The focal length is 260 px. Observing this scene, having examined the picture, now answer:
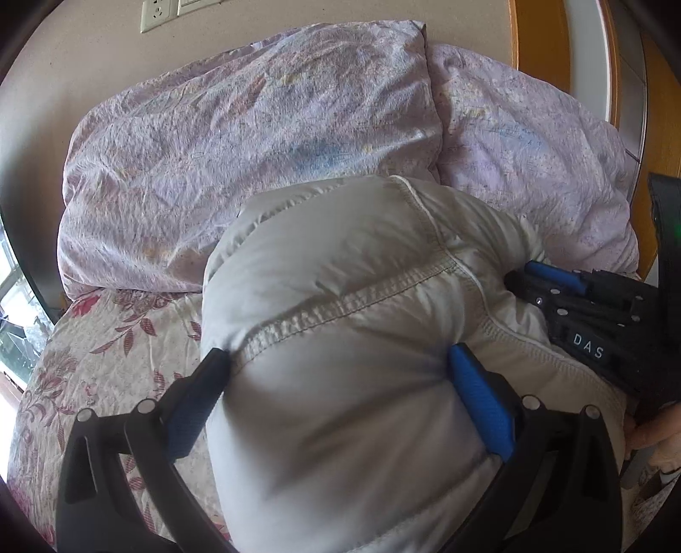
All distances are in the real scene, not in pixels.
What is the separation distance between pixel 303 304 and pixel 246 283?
0.034m

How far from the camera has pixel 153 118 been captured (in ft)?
0.731

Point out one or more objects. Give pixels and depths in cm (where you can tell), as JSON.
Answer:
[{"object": "puffy pale grey-white padded jacket", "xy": [340, 306], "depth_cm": 10.9}, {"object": "floral bedsheet", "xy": [106, 340]}]

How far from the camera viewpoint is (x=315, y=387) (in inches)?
3.53

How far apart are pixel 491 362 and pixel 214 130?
1.102 ft

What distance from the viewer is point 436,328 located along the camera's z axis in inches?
4.37

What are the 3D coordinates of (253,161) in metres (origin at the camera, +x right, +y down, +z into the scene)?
(-0.091, -0.124, 0.248)

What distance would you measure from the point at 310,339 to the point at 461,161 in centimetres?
30.0

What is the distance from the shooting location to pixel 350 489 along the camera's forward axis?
6.7cm

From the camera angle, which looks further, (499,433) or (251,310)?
(251,310)

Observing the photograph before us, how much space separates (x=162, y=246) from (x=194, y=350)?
13.1 centimetres

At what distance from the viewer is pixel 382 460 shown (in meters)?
0.075

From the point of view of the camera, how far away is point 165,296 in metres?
0.285

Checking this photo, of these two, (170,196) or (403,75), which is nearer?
(403,75)

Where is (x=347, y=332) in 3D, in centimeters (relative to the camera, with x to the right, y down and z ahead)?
(0.3, 2.1, 10.2)

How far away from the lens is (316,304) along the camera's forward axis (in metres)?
0.108

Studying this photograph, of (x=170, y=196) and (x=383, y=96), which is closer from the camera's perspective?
(x=383, y=96)

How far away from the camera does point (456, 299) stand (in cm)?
11.8
